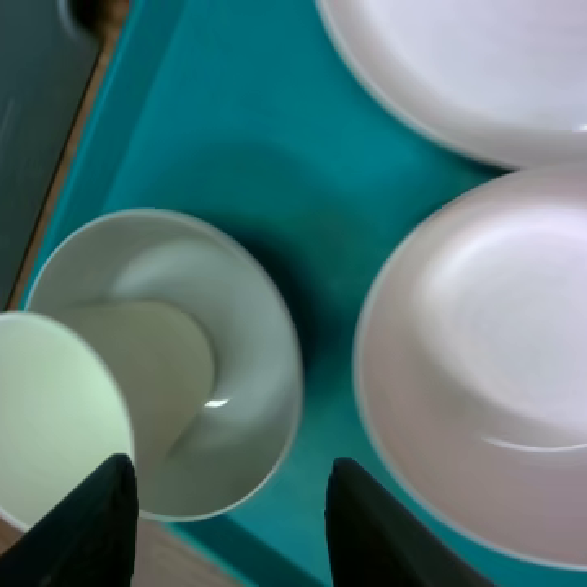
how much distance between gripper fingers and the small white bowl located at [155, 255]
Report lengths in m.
0.151 metres in a straight line.
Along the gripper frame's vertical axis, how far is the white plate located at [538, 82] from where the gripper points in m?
Roughly 0.062 metres up.
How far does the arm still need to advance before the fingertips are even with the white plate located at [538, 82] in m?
0.123 metres or so.
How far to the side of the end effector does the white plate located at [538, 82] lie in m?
Maybe 0.106 metres to the right.
